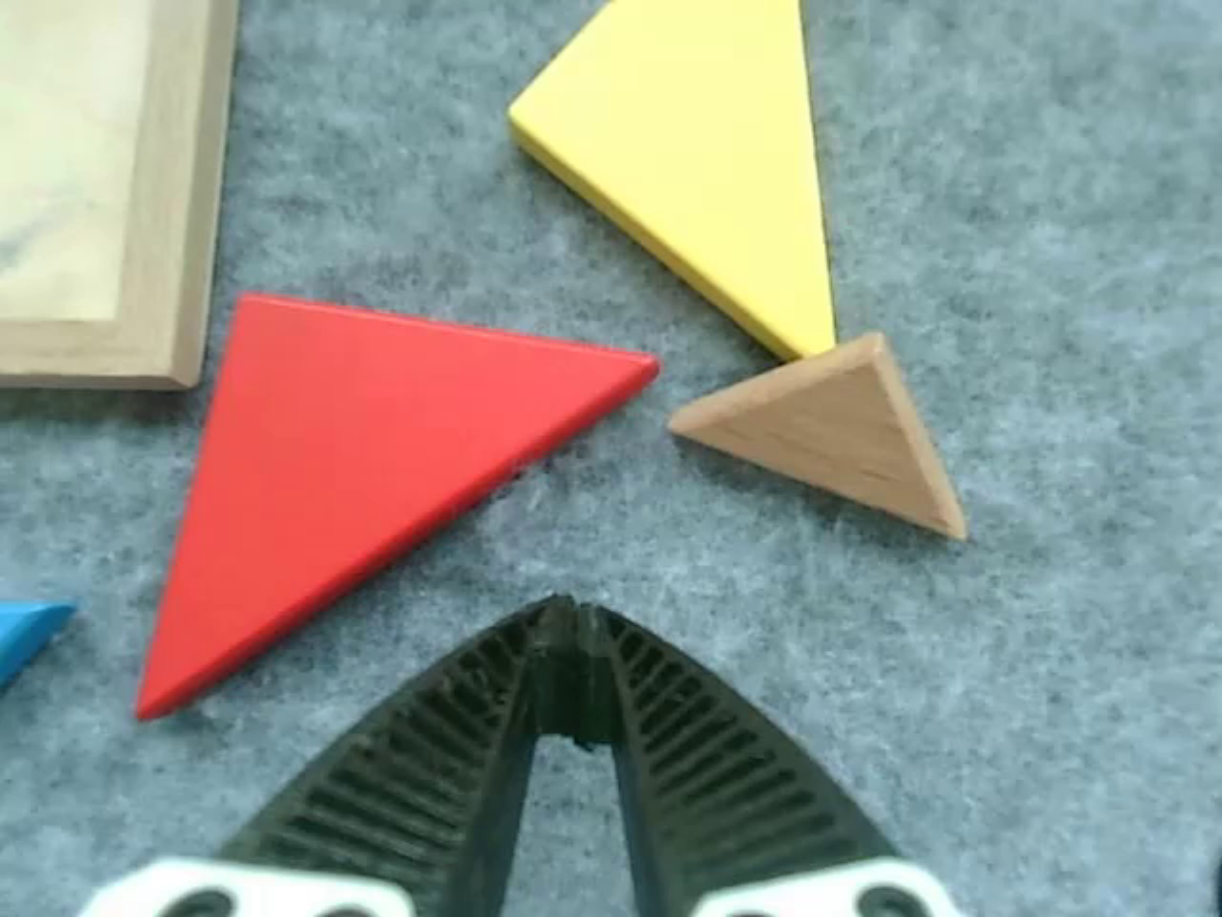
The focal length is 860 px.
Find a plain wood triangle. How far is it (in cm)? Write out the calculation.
Pixel: (831, 426)
Edge pixels: (815, 485), (872, 333)
Size in pixels = √((872 - 815)² + (485 - 333)²) = 162 px
Actual size ≈ 2.5 cm
Depth = focal length × actual size / size in pixels = 860 × 2.5 / 162 = 13.3 cm
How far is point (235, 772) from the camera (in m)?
0.13
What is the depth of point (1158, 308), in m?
0.14
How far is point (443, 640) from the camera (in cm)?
13.6
